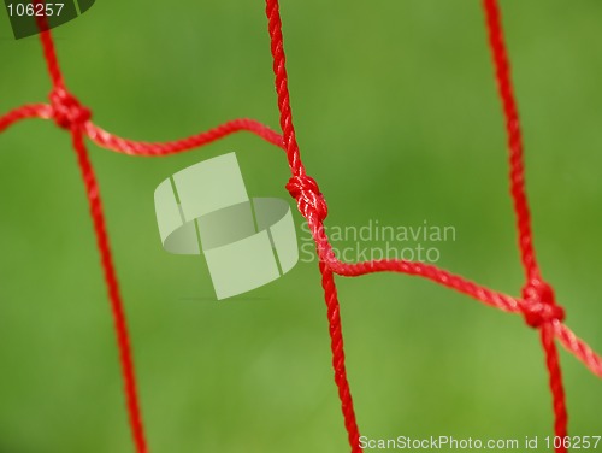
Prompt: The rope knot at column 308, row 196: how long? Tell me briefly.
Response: Around 0.011 m long.

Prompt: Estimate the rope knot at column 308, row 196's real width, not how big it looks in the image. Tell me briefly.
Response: The rope knot at column 308, row 196: about 0.006 m.

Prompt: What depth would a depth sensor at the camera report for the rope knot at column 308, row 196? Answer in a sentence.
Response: The depth is 0.296 m.

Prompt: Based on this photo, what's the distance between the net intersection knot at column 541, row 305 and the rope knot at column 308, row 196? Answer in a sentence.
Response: That's roughly 0.057 m.

